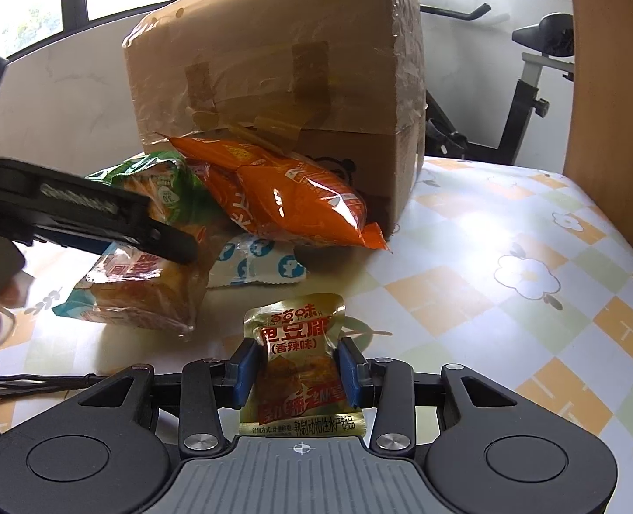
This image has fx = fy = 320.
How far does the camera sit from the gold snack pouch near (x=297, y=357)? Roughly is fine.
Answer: I'd say 0.12 metres.
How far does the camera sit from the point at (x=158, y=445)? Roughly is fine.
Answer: I'd say 0.05 metres.
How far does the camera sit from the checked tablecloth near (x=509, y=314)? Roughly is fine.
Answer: I'd say 0.19 metres.
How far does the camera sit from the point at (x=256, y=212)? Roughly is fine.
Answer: I'd say 0.18 metres.
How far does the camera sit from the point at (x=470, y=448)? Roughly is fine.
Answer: I'd say 0.05 metres.
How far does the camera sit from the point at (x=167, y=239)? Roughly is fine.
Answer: I'd say 0.17 metres.
